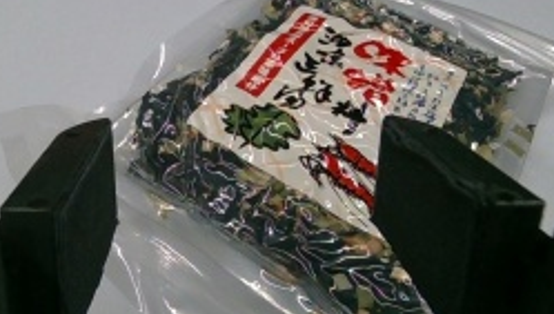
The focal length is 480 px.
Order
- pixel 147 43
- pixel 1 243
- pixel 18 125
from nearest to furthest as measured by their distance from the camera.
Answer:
pixel 1 243
pixel 18 125
pixel 147 43

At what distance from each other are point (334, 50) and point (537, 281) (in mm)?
203

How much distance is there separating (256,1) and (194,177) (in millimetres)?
131

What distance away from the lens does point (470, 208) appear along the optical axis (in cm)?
7.7

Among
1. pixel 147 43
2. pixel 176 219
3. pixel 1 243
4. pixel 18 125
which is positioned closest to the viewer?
pixel 1 243

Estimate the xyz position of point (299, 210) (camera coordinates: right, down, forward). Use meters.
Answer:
(0.008, 0.022, 0.204)

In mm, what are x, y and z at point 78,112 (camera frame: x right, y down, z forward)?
(-101, -22, 235)

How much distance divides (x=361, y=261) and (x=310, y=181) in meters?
0.038

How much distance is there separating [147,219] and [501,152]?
0.165 metres

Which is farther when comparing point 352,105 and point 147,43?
point 147,43

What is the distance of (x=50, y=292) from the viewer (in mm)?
67

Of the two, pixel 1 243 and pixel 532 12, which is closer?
pixel 1 243

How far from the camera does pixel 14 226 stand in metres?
0.064

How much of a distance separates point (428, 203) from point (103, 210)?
5.8 cm

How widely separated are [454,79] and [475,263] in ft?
0.674

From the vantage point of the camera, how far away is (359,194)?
0.699 ft

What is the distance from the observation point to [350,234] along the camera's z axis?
0.202 meters

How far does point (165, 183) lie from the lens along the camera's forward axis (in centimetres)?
20.5

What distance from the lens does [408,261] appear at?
95mm

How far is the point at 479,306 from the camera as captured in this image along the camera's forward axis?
0.080m

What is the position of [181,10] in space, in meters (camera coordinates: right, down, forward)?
(-0.060, -0.092, 0.291)

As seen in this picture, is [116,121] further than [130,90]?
No

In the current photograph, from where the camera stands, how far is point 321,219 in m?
0.203
